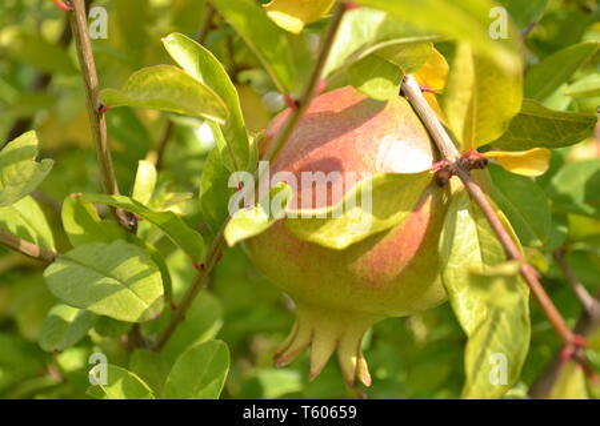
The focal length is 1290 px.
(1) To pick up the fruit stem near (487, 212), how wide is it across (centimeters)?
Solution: About 0.3 cm, judging by the image.
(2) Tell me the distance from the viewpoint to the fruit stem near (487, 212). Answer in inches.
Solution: Roughly 17.3 in.
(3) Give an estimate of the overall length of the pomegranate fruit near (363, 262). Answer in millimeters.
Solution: Somewhere around 102 mm.
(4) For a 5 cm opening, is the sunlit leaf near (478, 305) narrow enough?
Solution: yes
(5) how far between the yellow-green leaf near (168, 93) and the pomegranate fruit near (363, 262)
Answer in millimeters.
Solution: Best guess: 91 mm.
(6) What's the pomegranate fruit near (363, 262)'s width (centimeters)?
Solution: It measures about 6.8 cm.
